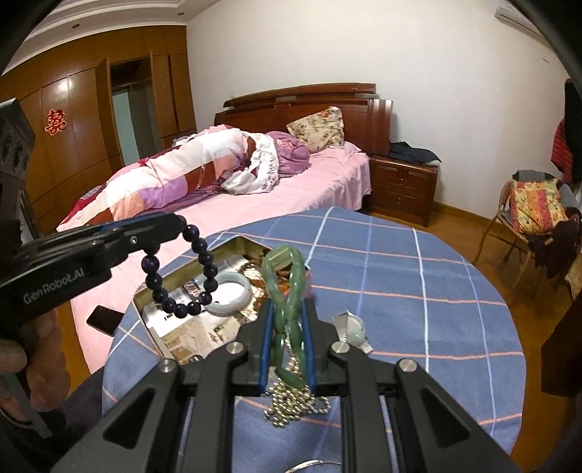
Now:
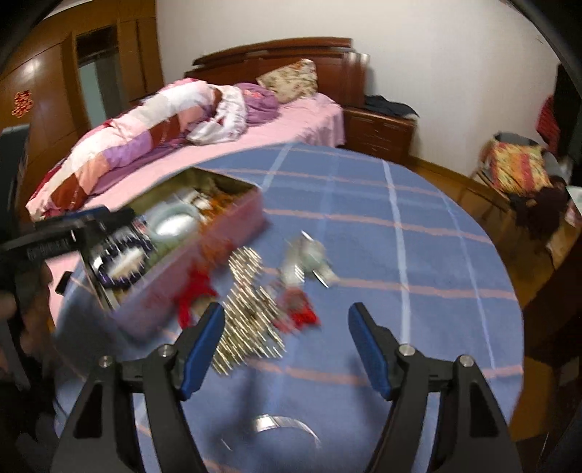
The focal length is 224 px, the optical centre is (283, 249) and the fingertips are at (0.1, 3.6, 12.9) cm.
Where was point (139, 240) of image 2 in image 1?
[192, 302]
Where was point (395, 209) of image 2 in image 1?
[423, 282]
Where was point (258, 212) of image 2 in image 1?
[307, 289]
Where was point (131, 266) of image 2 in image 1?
[185, 329]
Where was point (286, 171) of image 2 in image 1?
[327, 244]
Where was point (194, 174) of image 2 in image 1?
[242, 242]
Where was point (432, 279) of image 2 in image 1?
[450, 346]
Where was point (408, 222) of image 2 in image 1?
[434, 294]
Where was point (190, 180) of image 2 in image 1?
[239, 247]
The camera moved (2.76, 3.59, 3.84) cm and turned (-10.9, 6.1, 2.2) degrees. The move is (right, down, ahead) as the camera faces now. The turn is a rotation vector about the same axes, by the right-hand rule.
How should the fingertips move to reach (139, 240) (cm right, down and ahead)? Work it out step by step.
Same point in image 1: (192, 302)
Lens distortion: too large to triangulate
Depth ≈ 23.3 cm
Right of the camera ≈ -17.7 cm
Down from the camera ≈ -1.1 cm
From the fingertips = (right, down, depth) − fingertips = (-17.7, -1.1, 23.3) − (0.1, 3.6, 12.9) = (-17.8, -4.7, 10.4) cm
Between the fingers? no
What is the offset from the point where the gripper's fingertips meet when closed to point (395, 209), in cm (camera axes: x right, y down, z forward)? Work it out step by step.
Same point in image 1: (423, 282)
Lens distortion: too large to triangulate
Depth ≈ 25.8 cm
Right of the camera ≈ 14.3 cm
Down from the camera ≈ -5.0 cm
From the fingertips = (right, down, depth) − fingertips = (14.3, -5.0, 25.8) − (0.1, 3.6, 12.9) = (14.2, -8.6, 12.9) cm
Between the fingers? no
